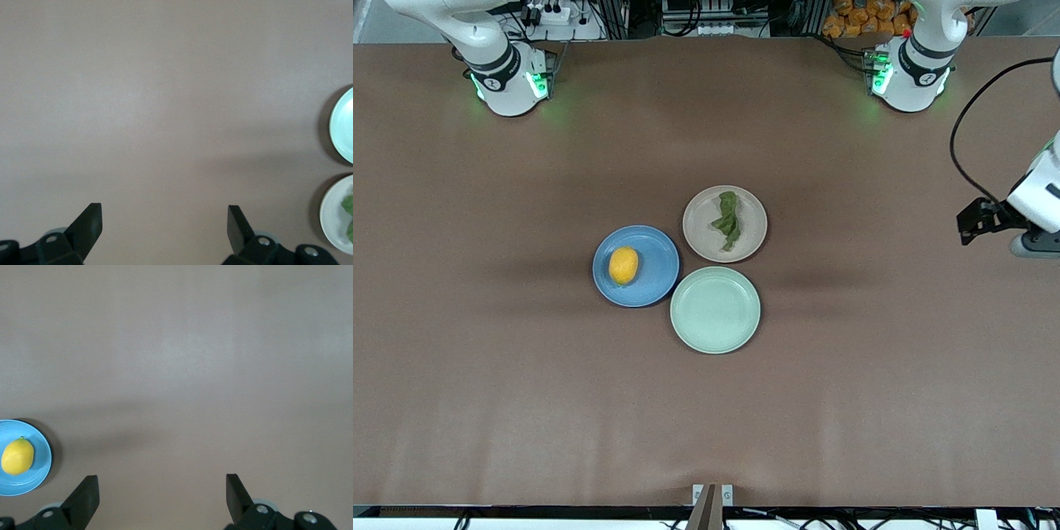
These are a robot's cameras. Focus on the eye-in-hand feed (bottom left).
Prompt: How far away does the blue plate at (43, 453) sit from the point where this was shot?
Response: Its depth is about 56.7 centimeters.

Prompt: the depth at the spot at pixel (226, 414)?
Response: 61.6 centimeters or so.

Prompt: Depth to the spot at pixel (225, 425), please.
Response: The depth is 62.0 centimeters.

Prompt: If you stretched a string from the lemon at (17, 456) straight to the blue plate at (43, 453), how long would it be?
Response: I get 5.9 centimeters.

